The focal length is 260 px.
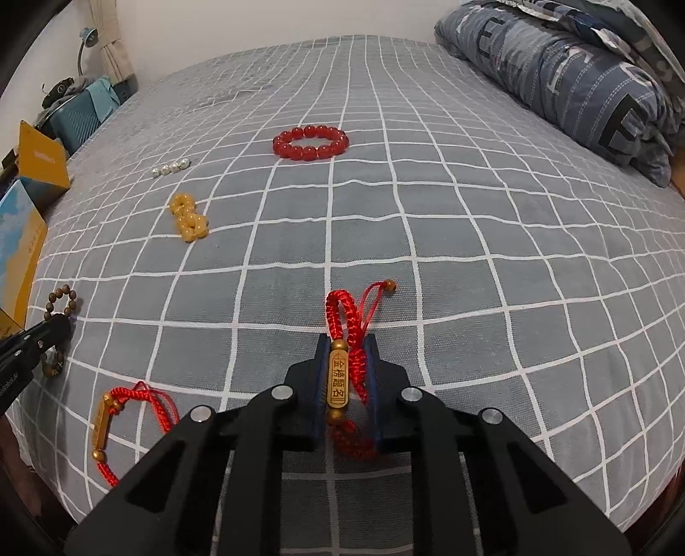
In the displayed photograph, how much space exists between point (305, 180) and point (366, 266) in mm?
96

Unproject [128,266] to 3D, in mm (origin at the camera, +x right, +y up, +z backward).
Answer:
(-168, 10, -148)

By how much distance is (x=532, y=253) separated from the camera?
148 mm

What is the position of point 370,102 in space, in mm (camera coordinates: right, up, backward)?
(31, 270, -337)

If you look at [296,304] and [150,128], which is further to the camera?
[150,128]

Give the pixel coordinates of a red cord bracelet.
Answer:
(349, 325)

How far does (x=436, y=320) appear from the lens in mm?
123

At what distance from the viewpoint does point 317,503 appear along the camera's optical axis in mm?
74

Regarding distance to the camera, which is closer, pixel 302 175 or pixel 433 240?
pixel 433 240

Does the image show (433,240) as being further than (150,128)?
No

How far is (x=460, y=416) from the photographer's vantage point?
0.232 ft

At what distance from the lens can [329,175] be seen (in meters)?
0.195

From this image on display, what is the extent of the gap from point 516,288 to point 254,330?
145 mm

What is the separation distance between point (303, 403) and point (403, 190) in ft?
0.516

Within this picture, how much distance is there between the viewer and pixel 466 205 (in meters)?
0.173

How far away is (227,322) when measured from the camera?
0.123 m

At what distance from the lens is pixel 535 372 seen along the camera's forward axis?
10.2cm

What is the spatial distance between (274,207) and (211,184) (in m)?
0.080
